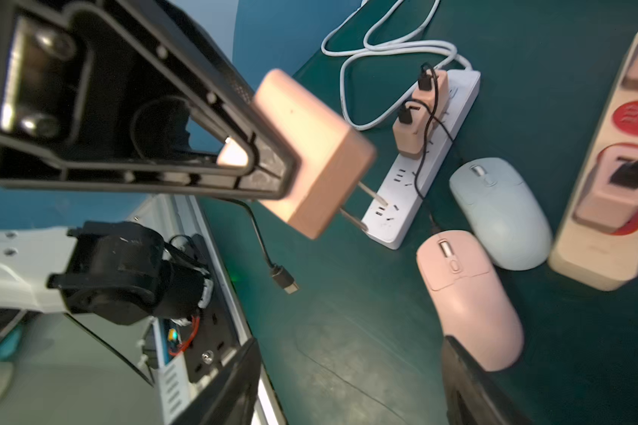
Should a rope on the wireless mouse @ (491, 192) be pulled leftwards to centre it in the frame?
Yes.

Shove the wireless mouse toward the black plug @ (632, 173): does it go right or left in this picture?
Right.

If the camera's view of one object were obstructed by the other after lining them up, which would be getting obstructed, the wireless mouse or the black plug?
The wireless mouse.

